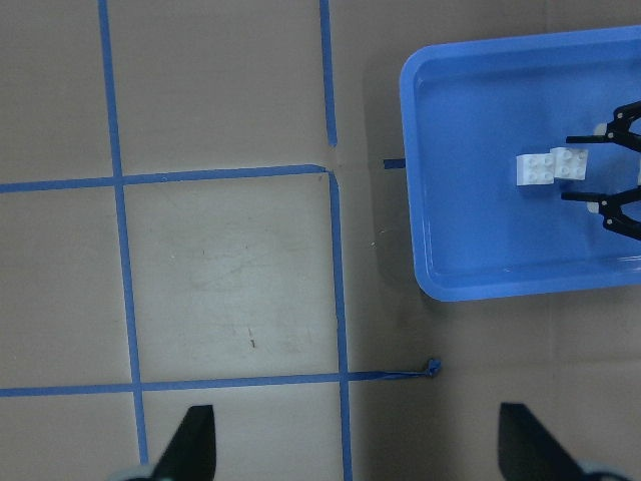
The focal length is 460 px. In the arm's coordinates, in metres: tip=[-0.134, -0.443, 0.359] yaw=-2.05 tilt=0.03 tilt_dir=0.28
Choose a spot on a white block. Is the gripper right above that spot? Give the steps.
White block: pixel (535, 167)
Going straight down, the gripper lands at: (340, 264)
Error right in the picture ≈ 0.208 m
Error up in the picture ≈ 0.106 m
Picture right, in the arm's axes = (cos(yaw), sin(yaw)) = (cos(-2.05), sin(-2.05)) = (-0.461, -0.887)
Picture up, in the arm's axes = (-sin(yaw), cos(yaw)) = (0.887, -0.461)
Move = error right × picture right + error up × picture up = 0.208 × (-0.461, -0.887) + 0.106 × (0.887, -0.461) = (-0.002, -0.233) m
Goal = tip + move = (-0.134, -0.443) + (-0.002, -0.233) = (-0.136, -0.676) m
Distance to move = √((-0.002)² + (-0.233)²) = 0.233 m
Lined up (within 0.02 m)? 0.233 ≥ 0.02, so no
